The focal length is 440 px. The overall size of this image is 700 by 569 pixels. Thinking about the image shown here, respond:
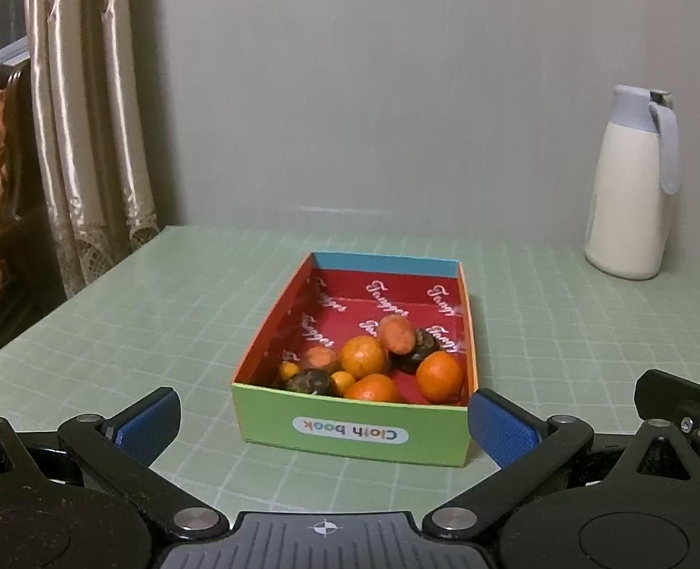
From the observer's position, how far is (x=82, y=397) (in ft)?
1.103

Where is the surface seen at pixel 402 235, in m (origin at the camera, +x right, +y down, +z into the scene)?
(0.084, -0.077, 0.694)

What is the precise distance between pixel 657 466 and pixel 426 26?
2.185 ft

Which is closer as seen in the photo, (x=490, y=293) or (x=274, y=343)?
(x=274, y=343)

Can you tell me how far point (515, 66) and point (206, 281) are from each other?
0.545 metres

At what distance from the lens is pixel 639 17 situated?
18.93 inches

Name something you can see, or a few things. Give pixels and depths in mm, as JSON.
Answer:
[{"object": "green bench", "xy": [150, 327], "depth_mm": 448}, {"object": "box", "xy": [353, 431], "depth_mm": 282}]

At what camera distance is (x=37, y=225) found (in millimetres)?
688

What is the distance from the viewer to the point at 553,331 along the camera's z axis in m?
0.439

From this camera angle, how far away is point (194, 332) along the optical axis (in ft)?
1.452

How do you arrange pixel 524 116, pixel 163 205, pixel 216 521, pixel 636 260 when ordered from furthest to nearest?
pixel 163 205
pixel 524 116
pixel 636 260
pixel 216 521

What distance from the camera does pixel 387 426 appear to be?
0.275 meters

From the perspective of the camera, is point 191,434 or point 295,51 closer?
point 191,434

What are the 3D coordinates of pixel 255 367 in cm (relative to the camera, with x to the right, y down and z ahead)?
(-7.2, 6.3, 32.7)

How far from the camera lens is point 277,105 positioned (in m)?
0.684

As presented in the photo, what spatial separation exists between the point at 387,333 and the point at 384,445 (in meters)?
0.106

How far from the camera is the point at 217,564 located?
0.048 m

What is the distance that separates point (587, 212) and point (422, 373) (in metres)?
0.479
